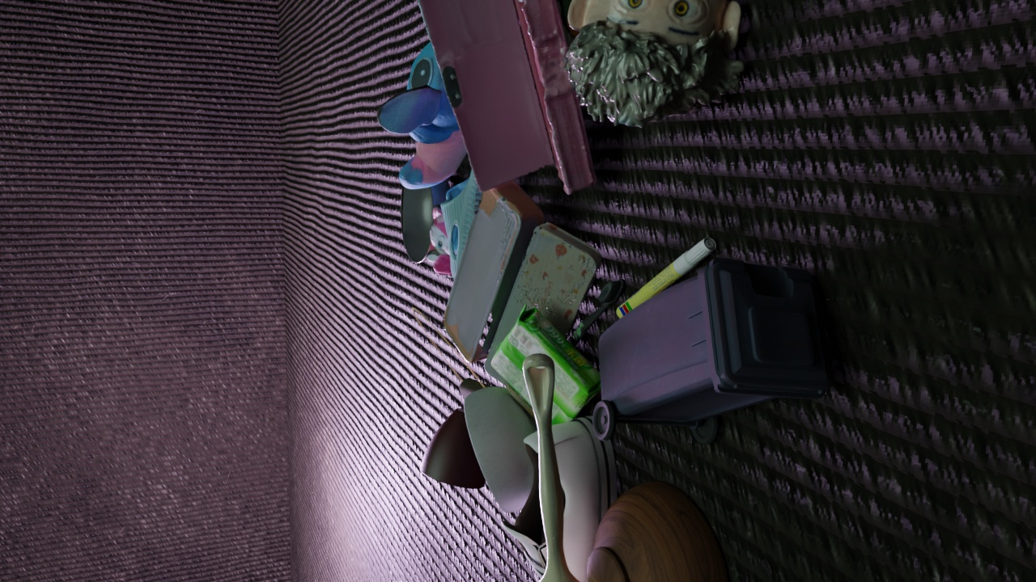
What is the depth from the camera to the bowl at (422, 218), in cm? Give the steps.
Edges: (442, 182), (415, 262)
Real size across the view ≈ 12.0 cm
Size in the image = √((442 − 415)² + (262 − 182)²) = 84 px
Focal length ≈ 740 px
Distance from the camera = focal length × real size / size in the image = 740 × 12.0 / 84 = 105.7 cm
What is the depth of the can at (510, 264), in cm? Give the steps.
Edges: (523, 228), (491, 314)
Real size across the view ≈ 10.5 cm
Size in the image = √((523 − 491)² + (314 − 228)²) = 92 px
Distance from the camera = focal length × real size / size in the image = 740 × 10.5 / 92 = 84.5 cm
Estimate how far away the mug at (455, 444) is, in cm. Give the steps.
Edges: (455, 410), (455, 486)
Real size across the view ≈ 10.1 cm
Size in the image = 486 − 410 = 76 px
Distance from the camera = focal length × real size / size in the image = 740 × 10.1 / 76 = 98.3 cm
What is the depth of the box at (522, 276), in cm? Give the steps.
Edges: (537, 206), (470, 362)
Real size across the view ≈ 18.0 cm
Size in the image = √((537 − 470)² + (362 − 206)²) = 170 px
Distance from the camera = focal length × real size / size in the image = 740 × 18.0 / 170 = 78.4 cm
